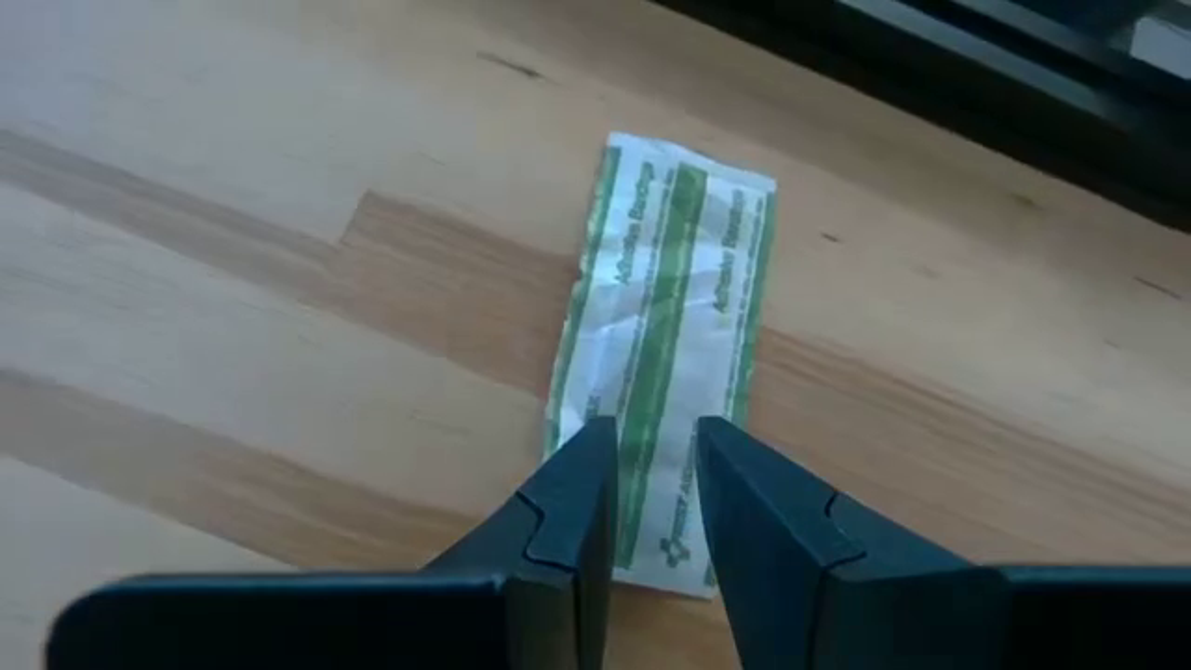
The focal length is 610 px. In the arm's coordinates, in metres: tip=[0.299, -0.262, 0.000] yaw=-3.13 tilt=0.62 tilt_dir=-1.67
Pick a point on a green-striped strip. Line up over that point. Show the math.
Green-striped strip: at (665, 326)
Going straight down, the gripper lands at: (655, 446)
Offset right in the picture ≈ 0.002 m
Offset up in the picture ≈ 0.025 m
Picture right, in the arm's axes = (cos(yaw), sin(yaw)) = (cos(-3.13), sin(-3.13)) = (-1.000, -0.012)
Picture up, in the arm's axes = (-sin(yaw), cos(yaw)) = (0.012, -1.000)
Move = offset right × picture right + offset up × picture up = 0.002 × (-1.000, -0.012) + 0.025 × (0.012, -1.000) = (-0.002, -0.025) m
Target = tip + move = (0.299, -0.262) + (-0.002, -0.025) = (0.297, -0.287) m
Distance to move = √((-0.002)² + (-0.025)²) = 0.025 m
Lined up before moving (within 0.02 m)? 0.025 ≥ 0.02, so no
